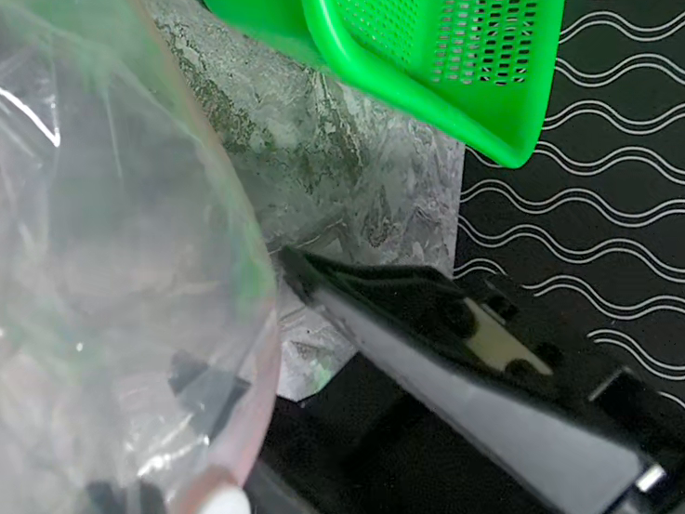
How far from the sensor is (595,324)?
738 mm

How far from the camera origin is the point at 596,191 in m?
0.727

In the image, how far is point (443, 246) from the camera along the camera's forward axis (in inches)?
27.94

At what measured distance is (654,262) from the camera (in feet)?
2.330

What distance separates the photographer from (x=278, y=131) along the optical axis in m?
0.417

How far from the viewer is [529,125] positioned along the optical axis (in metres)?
0.544

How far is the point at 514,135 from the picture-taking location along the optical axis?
1.770ft

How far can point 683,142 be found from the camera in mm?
693

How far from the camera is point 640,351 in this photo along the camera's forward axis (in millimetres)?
721

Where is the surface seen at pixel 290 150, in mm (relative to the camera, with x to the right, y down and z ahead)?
(-37, -69, 433)

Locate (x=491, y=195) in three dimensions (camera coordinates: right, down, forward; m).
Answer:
(0.148, -0.068, 0.775)

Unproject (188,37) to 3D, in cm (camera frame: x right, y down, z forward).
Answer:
(-8.2, -11.2, 32.6)
